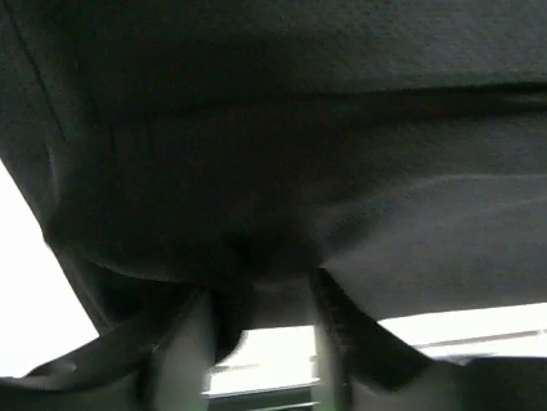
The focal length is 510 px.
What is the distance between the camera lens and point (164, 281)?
0.438 feet

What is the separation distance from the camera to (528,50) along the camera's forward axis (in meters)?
0.098

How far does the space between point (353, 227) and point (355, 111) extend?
0.121 feet

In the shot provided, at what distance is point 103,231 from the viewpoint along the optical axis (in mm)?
116

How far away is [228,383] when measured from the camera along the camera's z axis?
0.860 feet

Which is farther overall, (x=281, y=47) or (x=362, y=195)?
(x=362, y=195)

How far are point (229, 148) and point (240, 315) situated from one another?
0.066 m

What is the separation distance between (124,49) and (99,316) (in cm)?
9.0

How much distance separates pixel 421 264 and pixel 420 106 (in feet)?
0.237

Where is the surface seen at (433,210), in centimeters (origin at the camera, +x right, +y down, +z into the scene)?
(4.2, 0.1, 13.1)

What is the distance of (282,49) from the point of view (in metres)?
0.092

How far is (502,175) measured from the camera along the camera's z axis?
0.384ft

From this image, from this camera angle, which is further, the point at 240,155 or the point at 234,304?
the point at 234,304

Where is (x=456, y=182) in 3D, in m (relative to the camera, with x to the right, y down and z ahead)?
(0.046, -0.006, 0.123)

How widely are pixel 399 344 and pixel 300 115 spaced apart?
0.049 metres

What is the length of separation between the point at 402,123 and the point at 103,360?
0.074 metres

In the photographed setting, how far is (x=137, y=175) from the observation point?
0.109m

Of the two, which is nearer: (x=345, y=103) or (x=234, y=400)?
(x=345, y=103)

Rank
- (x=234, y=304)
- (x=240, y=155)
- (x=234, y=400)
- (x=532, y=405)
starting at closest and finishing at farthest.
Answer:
1. (x=532, y=405)
2. (x=240, y=155)
3. (x=234, y=304)
4. (x=234, y=400)

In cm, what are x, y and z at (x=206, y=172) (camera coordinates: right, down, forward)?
(-1.4, -0.7, 11.0)

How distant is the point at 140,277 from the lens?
0.130 meters

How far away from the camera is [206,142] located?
4.12 inches

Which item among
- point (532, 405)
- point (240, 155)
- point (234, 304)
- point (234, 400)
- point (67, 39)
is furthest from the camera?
point (234, 400)
